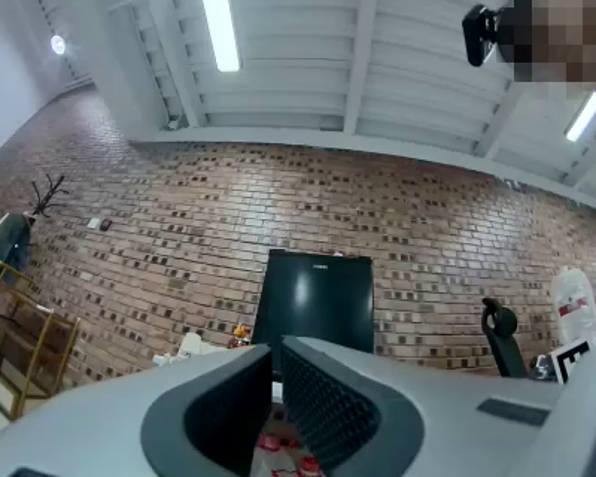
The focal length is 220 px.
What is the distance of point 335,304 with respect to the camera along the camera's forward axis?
79.4cm

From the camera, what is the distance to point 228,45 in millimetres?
1215

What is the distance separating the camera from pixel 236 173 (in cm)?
169.3

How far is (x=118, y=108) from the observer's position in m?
1.631

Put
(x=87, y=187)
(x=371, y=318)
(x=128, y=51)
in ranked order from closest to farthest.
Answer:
(x=371, y=318), (x=128, y=51), (x=87, y=187)

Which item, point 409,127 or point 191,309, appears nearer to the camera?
point 191,309

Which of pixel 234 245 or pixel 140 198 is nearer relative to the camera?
pixel 234 245

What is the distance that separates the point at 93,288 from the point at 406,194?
7.644 ft

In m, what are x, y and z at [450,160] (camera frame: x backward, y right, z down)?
(-1.888, 1.461, -0.727)

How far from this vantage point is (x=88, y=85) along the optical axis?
336.9cm

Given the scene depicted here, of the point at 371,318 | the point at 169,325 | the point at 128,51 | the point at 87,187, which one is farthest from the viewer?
the point at 87,187

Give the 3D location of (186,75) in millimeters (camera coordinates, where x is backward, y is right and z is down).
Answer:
(-1670, -1010, -1544)

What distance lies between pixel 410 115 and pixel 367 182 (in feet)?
3.197

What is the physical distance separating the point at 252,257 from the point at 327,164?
38.44 inches

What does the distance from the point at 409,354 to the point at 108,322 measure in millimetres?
1720

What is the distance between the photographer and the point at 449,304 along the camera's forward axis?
1205 mm

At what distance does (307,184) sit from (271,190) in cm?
27.0

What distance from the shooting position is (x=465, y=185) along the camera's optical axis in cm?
173.3

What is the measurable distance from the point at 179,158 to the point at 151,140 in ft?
1.913

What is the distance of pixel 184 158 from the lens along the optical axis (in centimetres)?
178.6

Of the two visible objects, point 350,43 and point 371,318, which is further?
point 350,43

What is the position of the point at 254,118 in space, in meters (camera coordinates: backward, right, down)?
(-2.157, -0.443, -1.265)

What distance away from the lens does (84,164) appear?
1778 millimetres
